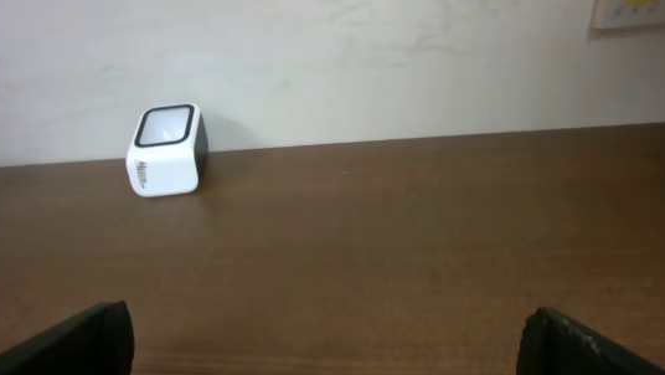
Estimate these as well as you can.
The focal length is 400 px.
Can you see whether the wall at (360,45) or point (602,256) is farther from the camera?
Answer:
wall at (360,45)
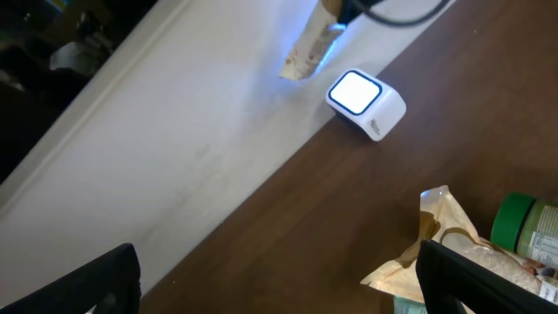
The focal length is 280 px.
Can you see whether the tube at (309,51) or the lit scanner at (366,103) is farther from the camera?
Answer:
lit scanner
